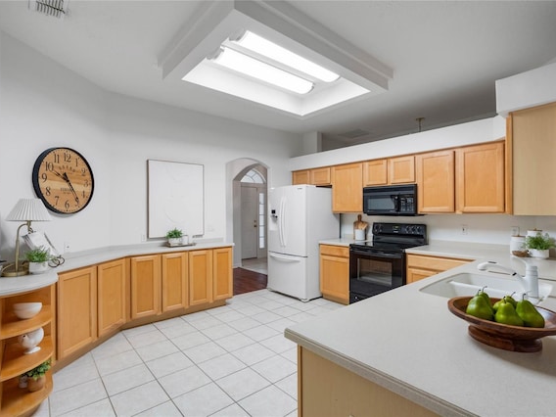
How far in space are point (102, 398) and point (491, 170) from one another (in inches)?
159

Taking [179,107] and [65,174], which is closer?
[65,174]

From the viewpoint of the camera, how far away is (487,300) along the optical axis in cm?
102

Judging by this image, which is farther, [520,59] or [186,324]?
[186,324]

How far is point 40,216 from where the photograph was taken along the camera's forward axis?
85.9 inches

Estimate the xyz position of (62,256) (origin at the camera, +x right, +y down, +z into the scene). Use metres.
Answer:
(-1.98, 0.45, 2.66)

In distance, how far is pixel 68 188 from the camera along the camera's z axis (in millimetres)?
2803

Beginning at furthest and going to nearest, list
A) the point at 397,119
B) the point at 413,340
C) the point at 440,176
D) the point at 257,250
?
1. the point at 257,250
2. the point at 397,119
3. the point at 440,176
4. the point at 413,340

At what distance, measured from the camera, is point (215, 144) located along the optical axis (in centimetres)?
426

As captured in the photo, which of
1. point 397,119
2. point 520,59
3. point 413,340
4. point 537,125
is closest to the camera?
point 413,340

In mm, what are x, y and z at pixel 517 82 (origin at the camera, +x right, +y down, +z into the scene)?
(1825, -957, 2147)

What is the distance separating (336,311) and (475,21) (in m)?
2.27

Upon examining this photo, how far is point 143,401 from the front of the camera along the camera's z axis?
2027 millimetres

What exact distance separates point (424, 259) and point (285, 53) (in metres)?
2.57

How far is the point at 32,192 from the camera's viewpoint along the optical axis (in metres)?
2.51

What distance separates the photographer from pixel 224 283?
393cm

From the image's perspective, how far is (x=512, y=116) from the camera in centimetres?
225

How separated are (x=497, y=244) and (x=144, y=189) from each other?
4262mm

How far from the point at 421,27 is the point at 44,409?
3.80m

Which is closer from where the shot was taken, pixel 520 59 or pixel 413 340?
pixel 413 340

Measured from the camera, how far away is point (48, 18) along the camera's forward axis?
2121mm

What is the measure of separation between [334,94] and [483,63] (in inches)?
58.2

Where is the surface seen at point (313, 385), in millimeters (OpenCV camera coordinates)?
(136, 668, 1079)
